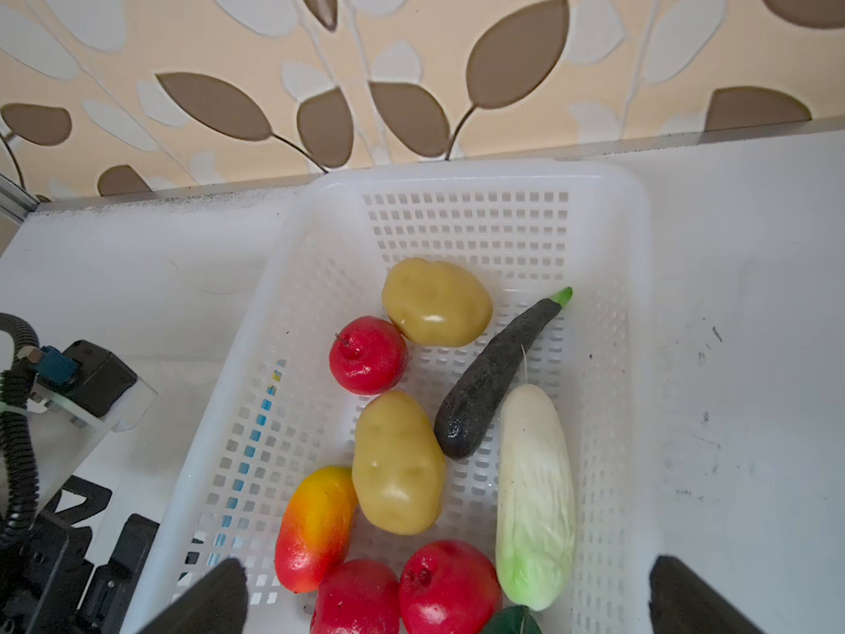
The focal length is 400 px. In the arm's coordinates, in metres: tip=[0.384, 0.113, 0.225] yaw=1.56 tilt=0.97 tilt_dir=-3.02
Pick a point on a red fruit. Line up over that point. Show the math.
Red fruit: pixel (448, 590)
Spot straight below the gripper: (499, 582)
Gap right in the picture ≈ -0.028 m
Gap up in the picture ≈ -0.004 m
Picture right, in the arm's axes = (cos(yaw), sin(yaw)) = (cos(1.56), sin(1.56)) = (0.011, 1.000)
Picture up, in the arm's axes = (-sin(yaw), cos(yaw)) = (-1.000, 0.011)
Move = gap right × picture right + gap up × picture up = -0.028 × (0.011, 1.000) + (-0.004) × (-1.000, 0.011) = (0.004, -0.028) m
New position = tip + move = (0.384, 0.113) + (0.004, -0.028) = (0.388, 0.085) m
Distance to move = √(0.004² + (-0.028)²) = 0.028 m
Lined up already (within 0.02 m)? 0.028 ≥ 0.02, so no
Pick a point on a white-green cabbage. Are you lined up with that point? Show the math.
White-green cabbage: pixel (537, 492)
Spot straight below the gripper: (499, 582)
Gap right in the picture ≈ 0.028 m
Gap up in the picture ≈ 0.043 m
Picture right, in the arm's axes = (cos(yaw), sin(yaw)) = (cos(1.56), sin(1.56)) = (0.011, 1.000)
Picture up, in the arm's axes = (-sin(yaw), cos(yaw)) = (-1.000, 0.011)
Move = gap right × picture right + gap up × picture up = 0.028 × (0.011, 1.000) + 0.043 × (-1.000, 0.011) = (-0.043, 0.028) m
New position = tip + move = (0.384, 0.113) + (-0.043, 0.028) = (0.341, 0.141) m
Distance to move = √((-0.043)² + 0.028²) = 0.051 m
Lined up (within 0.02 m)? 0.051 ≥ 0.02, so no
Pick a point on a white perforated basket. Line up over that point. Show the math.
White perforated basket: pixel (544, 224)
Spot straight below the gripper: (499, 582)
Gap right in the picture ≈ 0.054 m
Gap up in the picture ≈ 0.230 m
Picture right, in the arm's axes = (cos(yaw), sin(yaw)) = (cos(1.56), sin(1.56)) = (0.011, 1.000)
Picture up, in the arm's axes = (-sin(yaw), cos(yaw)) = (-1.000, 0.011)
Move = gap right × picture right + gap up × picture up = 0.054 × (0.011, 1.000) + 0.230 × (-1.000, 0.011) = (-0.229, 0.057) m
New position = tip + move = (0.384, 0.113) + (-0.229, 0.057) = (0.155, 0.170) m
Distance to move = √((-0.229)² + 0.057²) = 0.236 m
Lined up already (within 0.02 m)? 0.236 ≥ 0.02, so no
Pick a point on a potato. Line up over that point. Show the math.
Potato: pixel (436, 302)
Spot straight below the gripper: (499, 582)
Gap right in the picture ≈ -0.035 m
Gap up in the picture ≈ 0.183 m
Picture right, in the arm's axes = (cos(yaw), sin(yaw)) = (cos(1.56), sin(1.56)) = (0.011, 1.000)
Picture up, in the arm's axes = (-sin(yaw), cos(yaw)) = (-1.000, 0.011)
Move = gap right × picture right + gap up × picture up = -0.035 × (0.011, 1.000) + 0.183 × (-1.000, 0.011) = (-0.183, -0.033) m
New position = tip + move = (0.384, 0.113) + (-0.183, -0.033) = (0.201, 0.080) m
Distance to move = √((-0.183)² + (-0.033)²) = 0.186 m
Lined up already (within 0.02 m)? 0.186 ≥ 0.02, so no
